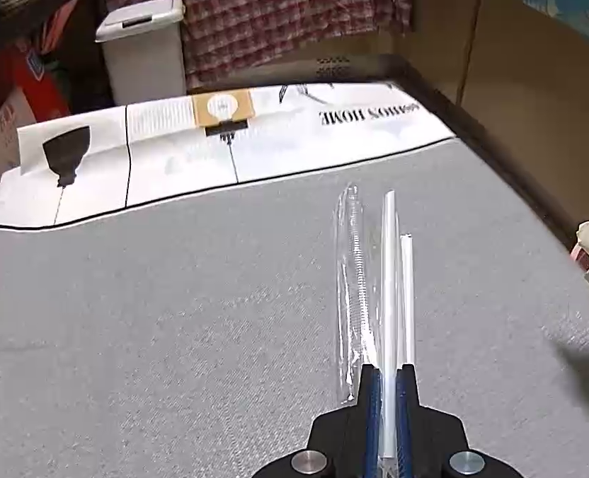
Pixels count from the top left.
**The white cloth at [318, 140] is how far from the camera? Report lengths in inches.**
15.5 in.

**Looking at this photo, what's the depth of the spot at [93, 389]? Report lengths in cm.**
21.8 cm.

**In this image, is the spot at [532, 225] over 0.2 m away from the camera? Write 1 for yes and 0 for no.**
1

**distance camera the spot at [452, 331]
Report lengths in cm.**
23.3 cm.

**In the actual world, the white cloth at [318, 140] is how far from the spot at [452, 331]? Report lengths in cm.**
22.6 cm.

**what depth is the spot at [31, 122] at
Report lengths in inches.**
23.7 in.

